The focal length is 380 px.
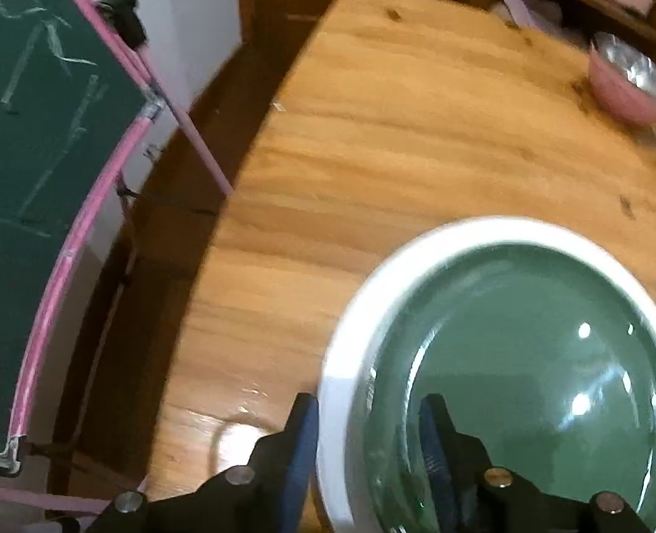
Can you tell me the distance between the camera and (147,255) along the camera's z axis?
96.4 cm

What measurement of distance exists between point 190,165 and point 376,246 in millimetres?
1076

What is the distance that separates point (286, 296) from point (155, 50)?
1.014 meters

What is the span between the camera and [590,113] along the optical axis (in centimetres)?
30.2

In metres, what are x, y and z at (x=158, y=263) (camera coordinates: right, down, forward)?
(-0.459, -0.017, 0.954)

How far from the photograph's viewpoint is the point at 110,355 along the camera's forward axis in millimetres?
828

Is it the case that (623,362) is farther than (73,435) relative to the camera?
No

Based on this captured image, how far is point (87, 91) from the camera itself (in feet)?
1.161

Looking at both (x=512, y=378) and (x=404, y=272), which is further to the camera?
(x=404, y=272)

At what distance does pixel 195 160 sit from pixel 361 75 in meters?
0.978

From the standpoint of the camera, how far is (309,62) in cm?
29.8

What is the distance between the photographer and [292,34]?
1.340m

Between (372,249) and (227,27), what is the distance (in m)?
1.421

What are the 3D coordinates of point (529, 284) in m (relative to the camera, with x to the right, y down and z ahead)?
(0.097, 0.007, 0.165)

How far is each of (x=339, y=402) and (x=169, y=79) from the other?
114.3 cm

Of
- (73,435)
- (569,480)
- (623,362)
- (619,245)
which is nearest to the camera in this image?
(569,480)

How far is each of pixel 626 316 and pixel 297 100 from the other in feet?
0.868

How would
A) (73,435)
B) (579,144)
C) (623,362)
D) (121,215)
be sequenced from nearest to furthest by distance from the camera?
(623,362) → (579,144) → (73,435) → (121,215)

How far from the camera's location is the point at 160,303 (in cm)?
90.1

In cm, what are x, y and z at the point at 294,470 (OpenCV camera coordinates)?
(-0.9, 4.9, 8.1)

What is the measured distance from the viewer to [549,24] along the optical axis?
2.706ft

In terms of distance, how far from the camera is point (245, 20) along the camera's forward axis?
4.222 feet

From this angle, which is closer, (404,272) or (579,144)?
(404,272)
